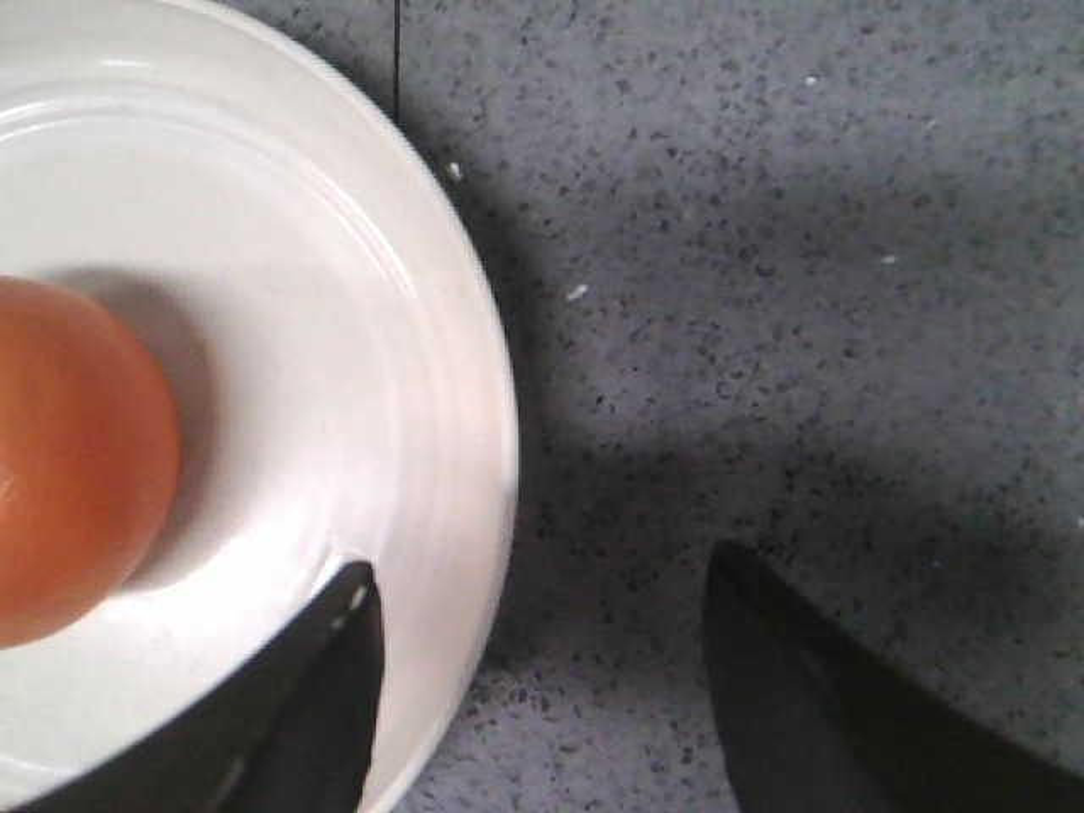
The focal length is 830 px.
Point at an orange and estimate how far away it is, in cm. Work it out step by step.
Position in the image: (88, 419)
Endpoints: (89, 298), (89, 608)
Size in pixels = 608 - 298 = 310 px
Real size ≈ 5.8 cm
Distance from the camera = focal length · real size / size in pixels = 830 · 5.8 / 310 = 15.5 cm
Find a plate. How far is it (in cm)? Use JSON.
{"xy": [200, 178], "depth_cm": 19.3}
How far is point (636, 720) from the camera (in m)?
0.180
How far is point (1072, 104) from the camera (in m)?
0.186
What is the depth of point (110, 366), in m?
0.155
